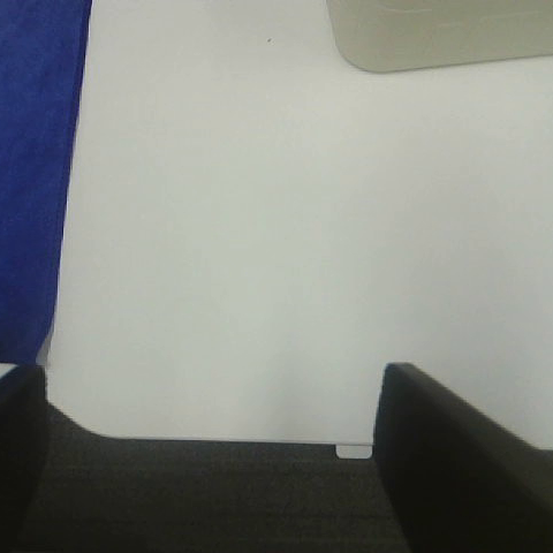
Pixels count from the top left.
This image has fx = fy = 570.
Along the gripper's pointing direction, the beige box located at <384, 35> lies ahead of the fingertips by 28.0 centimetres.
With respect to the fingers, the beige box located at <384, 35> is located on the right.
